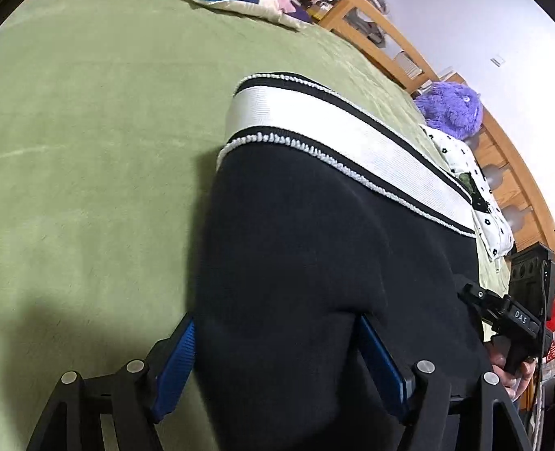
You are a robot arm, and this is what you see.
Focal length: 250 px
Say whether point [186, 237] sits closer to the lens than the purple plush toy located at [452, 109] does. Yes
If I'm looking through this camera, how far away is point [298, 245]? Use a full sentence. Seen from the camera, point [298, 245] lies at a depth of 10.2 cm.
What's the straight distance from the black pants located at [303, 253] over to point [298, 245]? Use a full sentence. The real-world distance between the black pants located at [303, 253] and point [298, 245] is approximately 0.4 cm.
